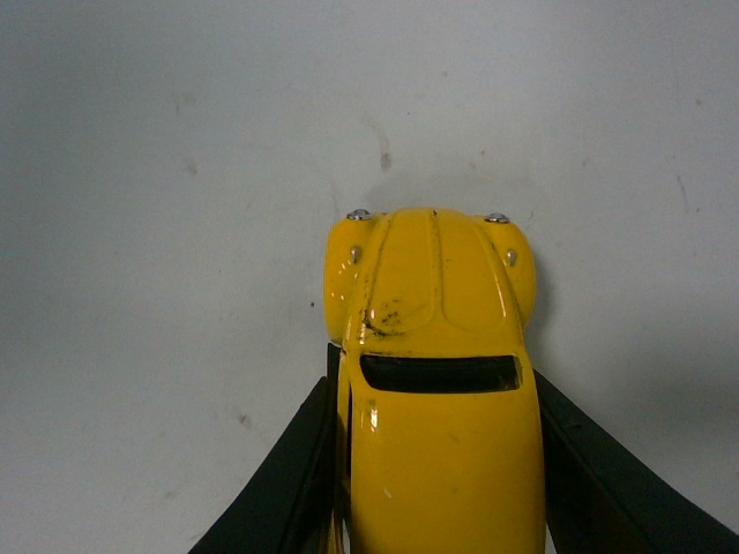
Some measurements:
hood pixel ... column 427, row 271
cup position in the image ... Not in frame
